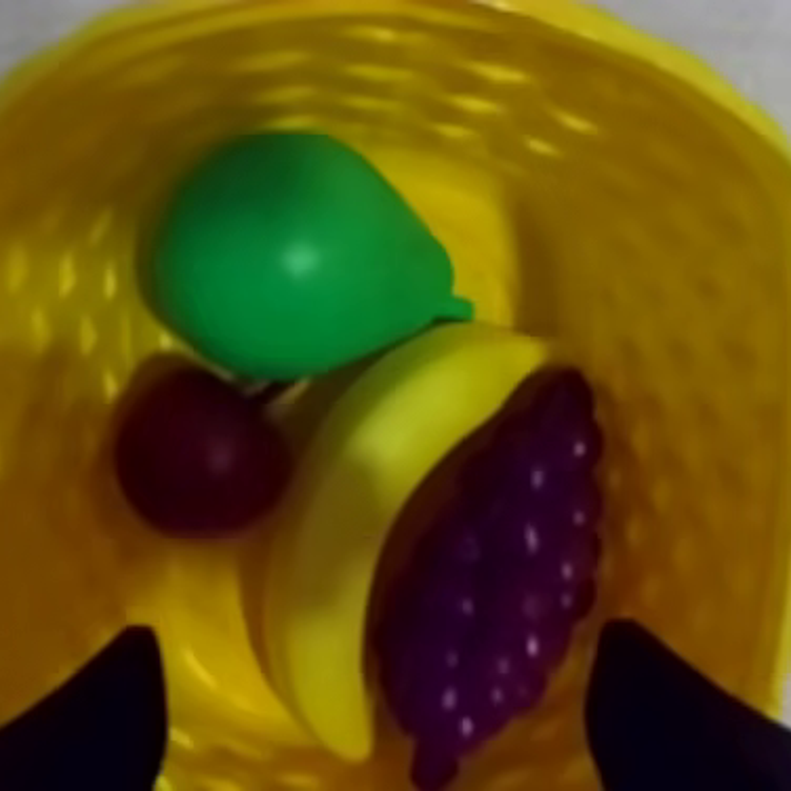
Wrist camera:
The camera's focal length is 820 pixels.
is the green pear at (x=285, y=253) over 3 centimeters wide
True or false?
True.
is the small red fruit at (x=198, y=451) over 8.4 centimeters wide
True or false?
False.
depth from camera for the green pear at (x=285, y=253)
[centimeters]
About 19.5 centimeters.
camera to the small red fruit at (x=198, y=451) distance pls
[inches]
About 8.5 inches.
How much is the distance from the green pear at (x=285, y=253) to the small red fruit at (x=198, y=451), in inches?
About 2.3 inches.
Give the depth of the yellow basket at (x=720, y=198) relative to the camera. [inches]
About 6.7 inches.
